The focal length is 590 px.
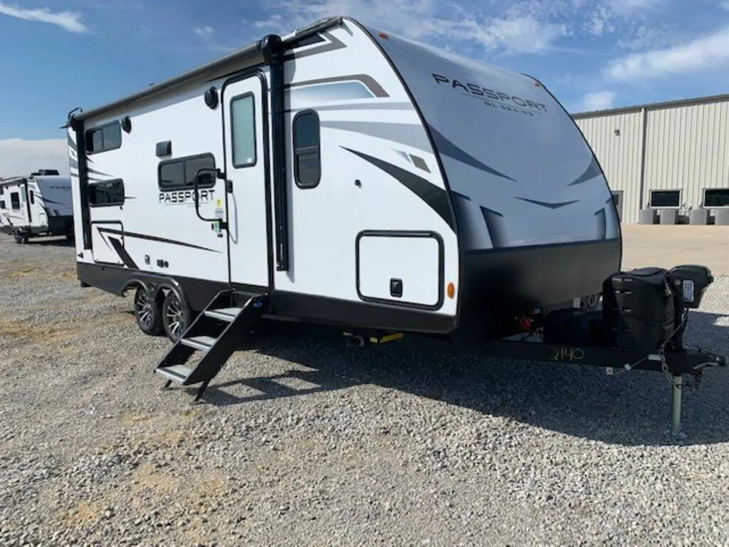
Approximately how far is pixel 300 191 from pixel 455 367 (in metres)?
2.12

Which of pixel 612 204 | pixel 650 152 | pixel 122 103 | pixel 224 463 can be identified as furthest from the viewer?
pixel 650 152

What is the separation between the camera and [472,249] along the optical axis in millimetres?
3805

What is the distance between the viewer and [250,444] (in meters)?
3.95

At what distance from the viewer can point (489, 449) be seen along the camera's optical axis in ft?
12.4

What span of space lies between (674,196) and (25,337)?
25666 millimetres

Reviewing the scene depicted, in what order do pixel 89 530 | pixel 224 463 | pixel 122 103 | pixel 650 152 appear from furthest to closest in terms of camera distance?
pixel 650 152, pixel 122 103, pixel 224 463, pixel 89 530

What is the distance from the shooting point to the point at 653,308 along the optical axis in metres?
3.77

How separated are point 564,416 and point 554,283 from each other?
1.03m

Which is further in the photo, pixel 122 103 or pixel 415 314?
pixel 122 103

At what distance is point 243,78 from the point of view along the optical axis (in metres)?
5.09

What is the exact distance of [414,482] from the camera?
11.1ft

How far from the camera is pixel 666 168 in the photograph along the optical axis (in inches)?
1009

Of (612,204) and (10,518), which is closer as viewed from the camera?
(10,518)

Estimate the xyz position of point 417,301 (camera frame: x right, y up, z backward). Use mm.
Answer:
(352, -187, -3943)

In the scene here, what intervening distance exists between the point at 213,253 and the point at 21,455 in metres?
2.43

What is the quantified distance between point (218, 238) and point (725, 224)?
24.1m

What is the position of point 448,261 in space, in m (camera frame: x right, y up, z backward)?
(0.53, 0.08, -3.75)

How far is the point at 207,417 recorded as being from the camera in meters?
4.43

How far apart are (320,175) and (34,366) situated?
3.71 metres

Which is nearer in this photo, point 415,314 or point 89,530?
point 89,530

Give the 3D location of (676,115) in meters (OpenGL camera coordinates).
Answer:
(13.07, 6.63, -24.86)

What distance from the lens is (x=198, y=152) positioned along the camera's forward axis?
18.8ft
